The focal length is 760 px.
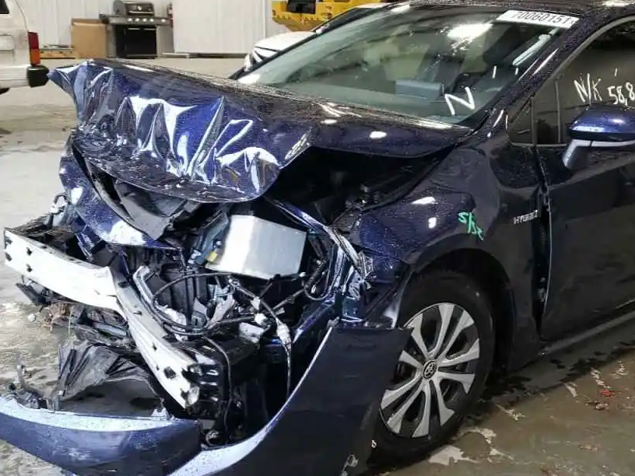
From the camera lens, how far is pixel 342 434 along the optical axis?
2.08 m

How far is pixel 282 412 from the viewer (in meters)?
1.96

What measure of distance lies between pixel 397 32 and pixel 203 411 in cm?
202

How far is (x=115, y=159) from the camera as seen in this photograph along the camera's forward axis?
242 centimetres

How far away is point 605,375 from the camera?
10.5 ft

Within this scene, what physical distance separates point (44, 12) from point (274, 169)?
14542 mm

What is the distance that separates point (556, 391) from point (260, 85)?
70.1 inches

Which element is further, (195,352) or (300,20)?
(300,20)

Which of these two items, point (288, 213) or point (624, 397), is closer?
point (288, 213)

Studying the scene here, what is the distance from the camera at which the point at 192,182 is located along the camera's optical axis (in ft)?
7.11

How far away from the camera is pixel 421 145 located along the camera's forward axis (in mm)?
2258

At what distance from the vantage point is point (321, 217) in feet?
7.10

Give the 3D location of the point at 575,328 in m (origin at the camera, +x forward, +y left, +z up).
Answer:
(2.87, -1.00, -0.35)

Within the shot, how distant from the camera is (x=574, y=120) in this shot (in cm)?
266

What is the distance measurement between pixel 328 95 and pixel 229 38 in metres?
14.5

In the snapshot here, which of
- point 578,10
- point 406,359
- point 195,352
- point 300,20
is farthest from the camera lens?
point 300,20

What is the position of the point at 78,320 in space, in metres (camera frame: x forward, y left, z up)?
(2.61, 0.80, -0.28)

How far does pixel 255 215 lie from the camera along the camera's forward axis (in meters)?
2.19

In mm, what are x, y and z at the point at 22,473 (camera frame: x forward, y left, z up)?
(2532, 944, -755)

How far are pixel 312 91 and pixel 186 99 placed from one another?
34.8 inches

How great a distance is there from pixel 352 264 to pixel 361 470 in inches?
25.1

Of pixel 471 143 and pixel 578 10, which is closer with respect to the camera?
pixel 471 143

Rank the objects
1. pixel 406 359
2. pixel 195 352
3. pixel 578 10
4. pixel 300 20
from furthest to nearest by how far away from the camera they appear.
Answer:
pixel 300 20, pixel 578 10, pixel 406 359, pixel 195 352
